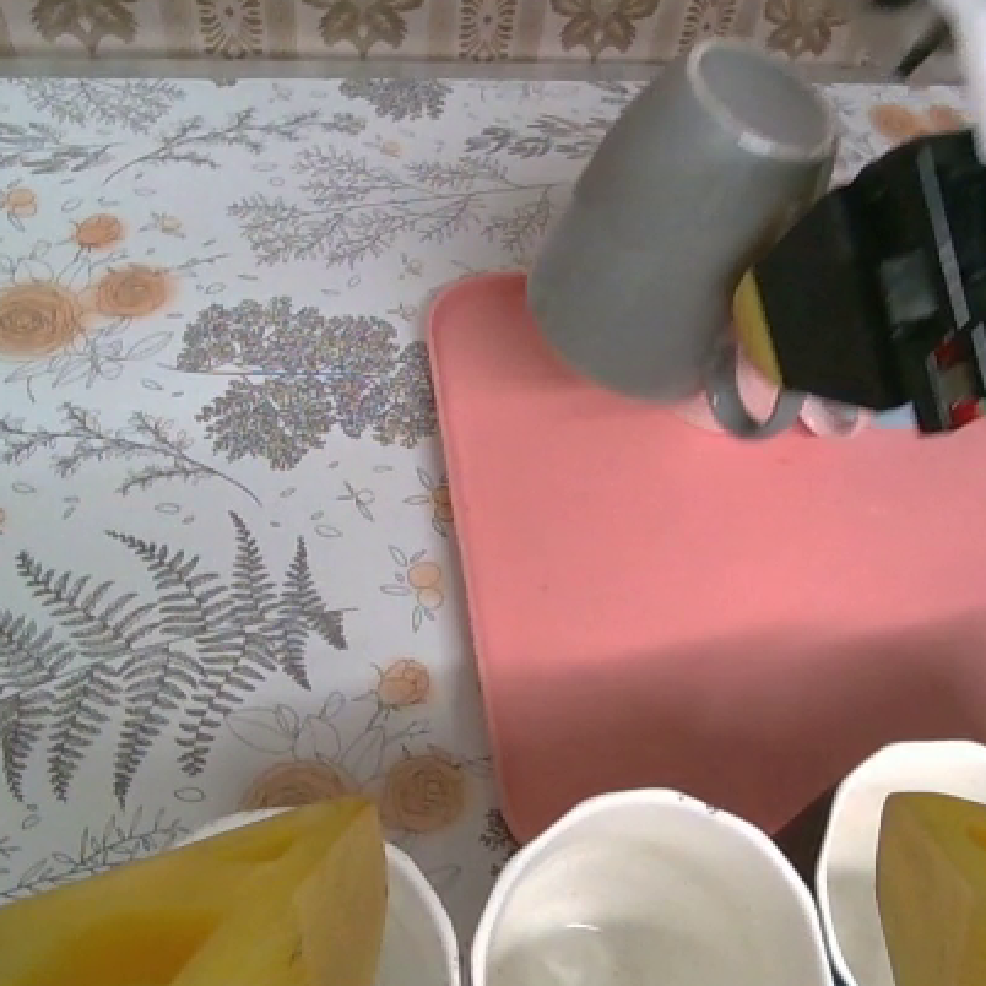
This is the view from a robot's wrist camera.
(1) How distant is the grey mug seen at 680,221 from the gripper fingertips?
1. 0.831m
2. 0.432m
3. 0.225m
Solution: 3.
